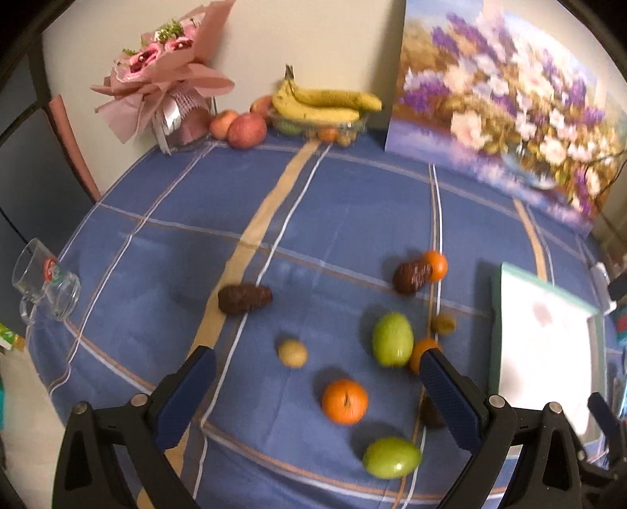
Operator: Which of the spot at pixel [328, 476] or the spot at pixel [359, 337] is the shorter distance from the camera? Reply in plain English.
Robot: The spot at pixel [328, 476] and the spot at pixel [359, 337] differ in depth, and the closer of them is the spot at pixel [328, 476].
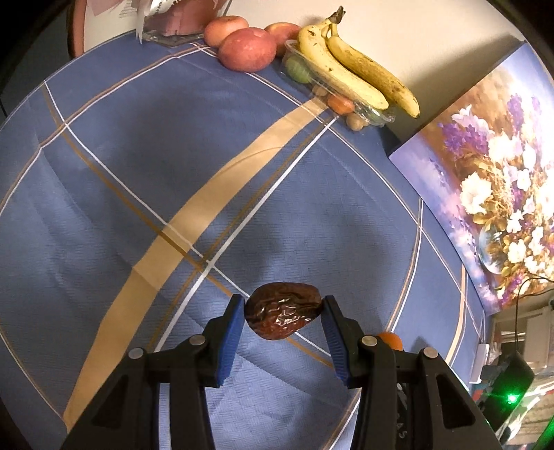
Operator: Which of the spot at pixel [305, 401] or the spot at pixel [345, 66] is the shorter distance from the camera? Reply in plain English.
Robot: The spot at pixel [305, 401] and the spot at pixel [345, 66] differ in depth, and the closer of them is the spot at pixel [305, 401].
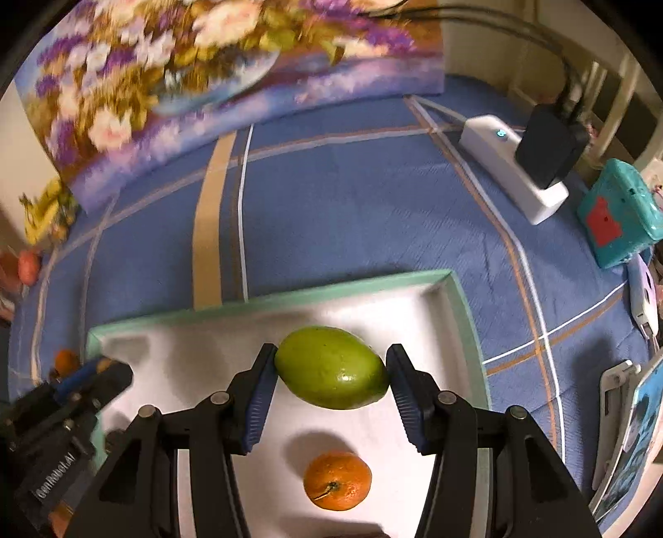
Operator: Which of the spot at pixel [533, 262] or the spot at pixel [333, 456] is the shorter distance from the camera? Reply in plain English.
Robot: The spot at pixel [533, 262] and the spot at pixel [333, 456] differ in depth, and the closer of them is the spot at pixel [333, 456].
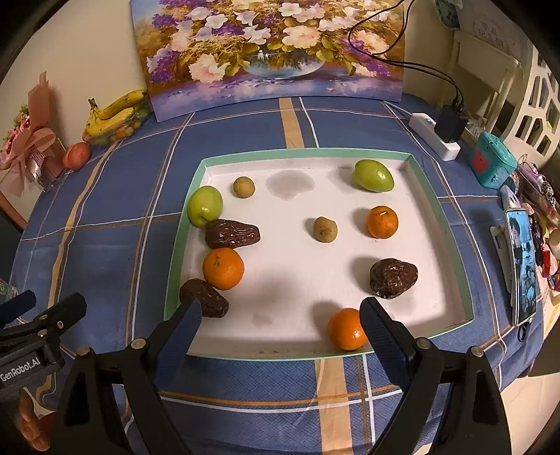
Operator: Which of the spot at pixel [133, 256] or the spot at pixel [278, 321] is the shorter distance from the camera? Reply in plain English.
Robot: The spot at pixel [133, 256] and the spot at pixel [278, 321] differ in depth, and the closer of them is the spot at pixel [278, 321].
